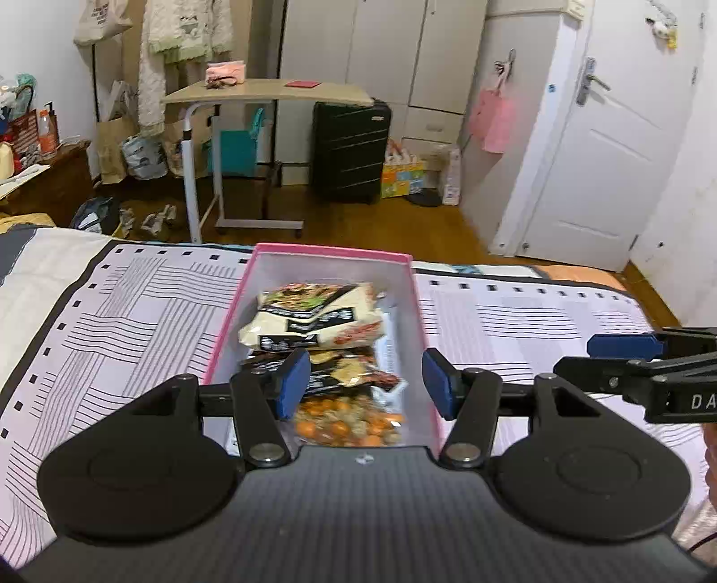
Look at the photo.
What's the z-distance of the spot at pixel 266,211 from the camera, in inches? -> 55.0
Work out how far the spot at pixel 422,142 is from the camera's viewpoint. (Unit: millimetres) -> 1721
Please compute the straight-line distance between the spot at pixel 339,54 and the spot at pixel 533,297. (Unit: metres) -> 1.406
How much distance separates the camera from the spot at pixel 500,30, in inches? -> 48.1
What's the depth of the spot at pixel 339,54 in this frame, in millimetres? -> 1334
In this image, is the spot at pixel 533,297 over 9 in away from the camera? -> Yes.
